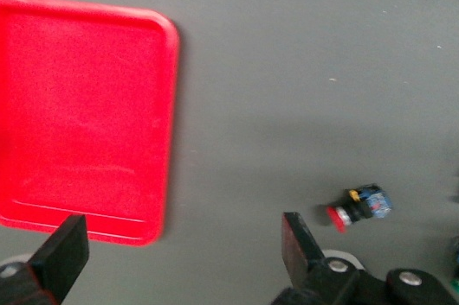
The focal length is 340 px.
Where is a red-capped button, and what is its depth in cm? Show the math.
Pixel: (361, 205)
Edges: (329, 217), (386, 196)
Size in the image = √((386 - 329)² + (217 - 196)²) = 61 px
Real size ≈ 8.3 cm
Distance = focal length × real size / size in the image = 340 × 8.3 / 61 = 46.3 cm
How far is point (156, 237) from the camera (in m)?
0.483
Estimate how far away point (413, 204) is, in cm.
47.1
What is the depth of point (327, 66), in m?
0.441
